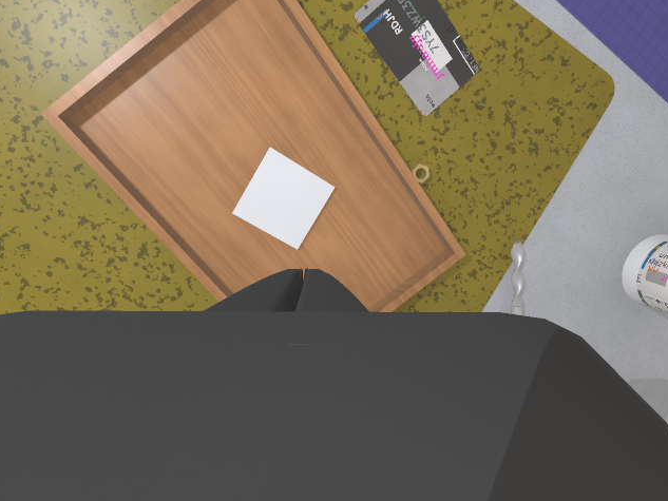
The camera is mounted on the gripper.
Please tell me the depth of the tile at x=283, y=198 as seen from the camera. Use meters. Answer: roughly 0.284 m
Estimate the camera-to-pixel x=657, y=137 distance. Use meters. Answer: roughly 0.326 m
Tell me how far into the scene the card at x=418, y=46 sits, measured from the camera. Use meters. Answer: roughly 0.278 m
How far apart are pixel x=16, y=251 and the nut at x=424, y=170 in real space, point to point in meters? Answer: roughly 0.296 m
